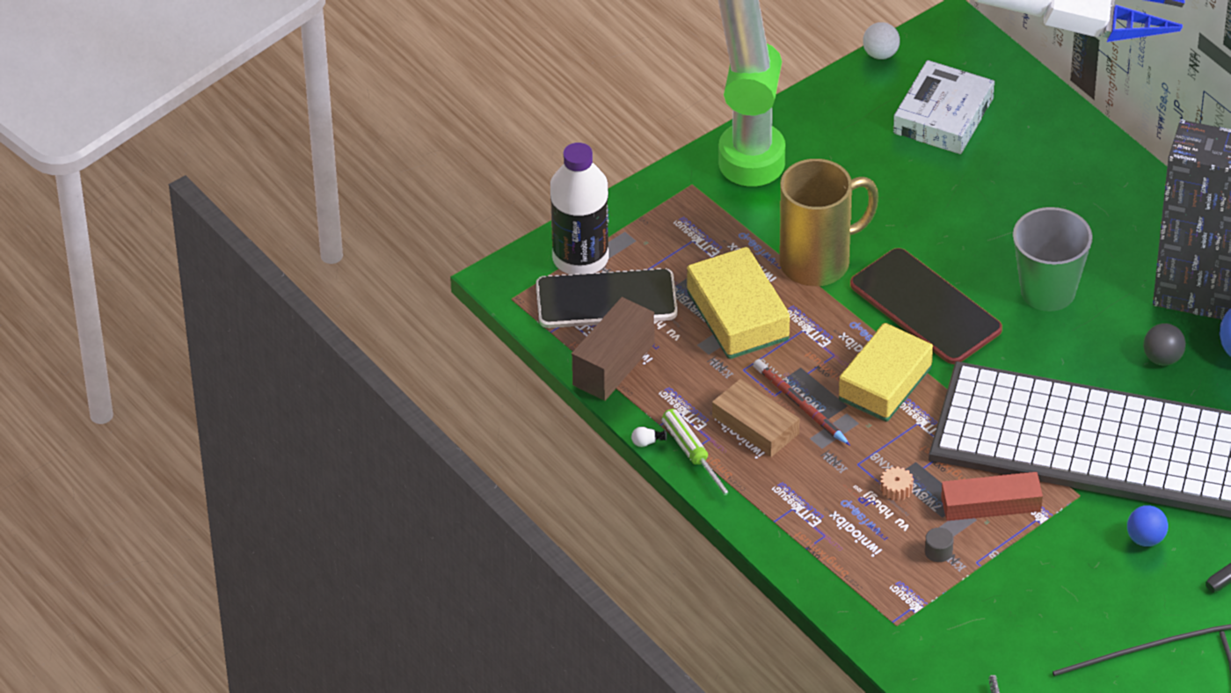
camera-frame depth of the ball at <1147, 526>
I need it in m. 4.55 m
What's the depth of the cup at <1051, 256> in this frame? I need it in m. 4.82 m
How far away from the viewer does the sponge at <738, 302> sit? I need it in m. 4.76 m
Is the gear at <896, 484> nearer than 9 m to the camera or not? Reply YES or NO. YES
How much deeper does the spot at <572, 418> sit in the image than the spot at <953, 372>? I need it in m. 0.94 m
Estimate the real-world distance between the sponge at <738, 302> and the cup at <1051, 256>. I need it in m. 0.34 m
